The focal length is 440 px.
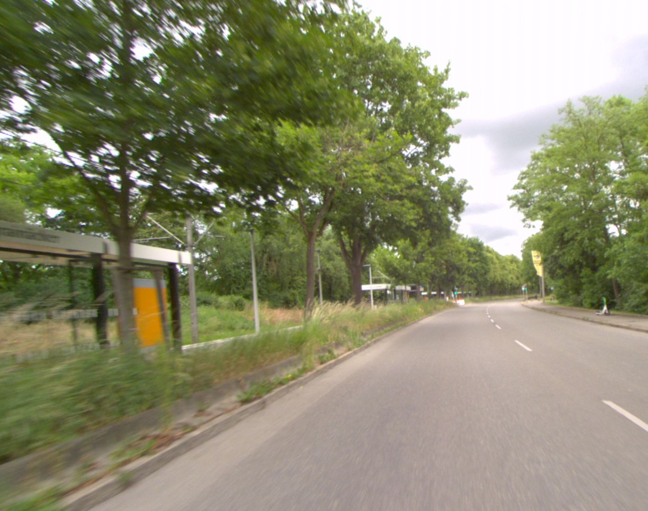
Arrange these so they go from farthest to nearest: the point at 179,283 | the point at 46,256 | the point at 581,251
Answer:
the point at 179,283, the point at 581,251, the point at 46,256

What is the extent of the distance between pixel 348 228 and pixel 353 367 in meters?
9.94

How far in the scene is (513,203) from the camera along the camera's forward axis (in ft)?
129

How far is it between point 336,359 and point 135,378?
6.31 metres

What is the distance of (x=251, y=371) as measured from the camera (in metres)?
8.19

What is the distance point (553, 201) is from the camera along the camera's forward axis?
3175 cm

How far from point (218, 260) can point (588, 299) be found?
120 ft

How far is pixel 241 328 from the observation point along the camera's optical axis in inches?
1466

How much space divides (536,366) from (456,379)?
7.46 feet

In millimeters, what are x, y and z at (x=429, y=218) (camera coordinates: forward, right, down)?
(22153, 5426, -1944)

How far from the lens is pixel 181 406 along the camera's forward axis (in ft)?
20.3

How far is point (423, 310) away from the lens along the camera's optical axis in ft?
118

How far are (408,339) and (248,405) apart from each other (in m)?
11.7

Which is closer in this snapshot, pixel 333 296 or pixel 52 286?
pixel 52 286

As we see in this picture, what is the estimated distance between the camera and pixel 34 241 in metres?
8.78

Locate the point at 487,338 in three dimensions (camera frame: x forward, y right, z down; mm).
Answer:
(15643, 6171, 3116)

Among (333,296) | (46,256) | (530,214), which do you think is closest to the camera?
(46,256)

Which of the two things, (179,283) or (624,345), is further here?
(179,283)

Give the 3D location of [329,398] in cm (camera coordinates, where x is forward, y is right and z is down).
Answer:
(782, 14, 251)

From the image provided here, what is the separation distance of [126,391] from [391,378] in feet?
17.1

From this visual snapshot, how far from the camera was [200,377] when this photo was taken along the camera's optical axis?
22.0ft

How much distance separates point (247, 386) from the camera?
7605 mm

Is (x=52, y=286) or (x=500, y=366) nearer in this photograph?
(x=500, y=366)
